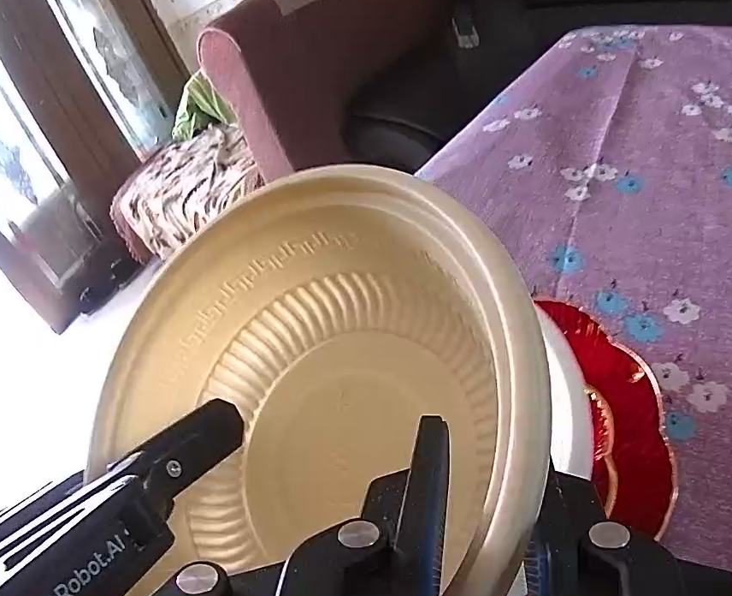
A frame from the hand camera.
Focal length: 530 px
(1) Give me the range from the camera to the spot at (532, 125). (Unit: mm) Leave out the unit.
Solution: 447
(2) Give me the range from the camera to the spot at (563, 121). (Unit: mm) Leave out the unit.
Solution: 441
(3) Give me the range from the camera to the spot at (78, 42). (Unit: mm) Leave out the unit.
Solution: 2483
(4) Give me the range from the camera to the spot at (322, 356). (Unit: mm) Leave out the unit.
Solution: 171
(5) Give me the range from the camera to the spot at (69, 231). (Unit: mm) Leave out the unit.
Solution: 2734
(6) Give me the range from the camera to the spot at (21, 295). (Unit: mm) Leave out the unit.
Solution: 2551
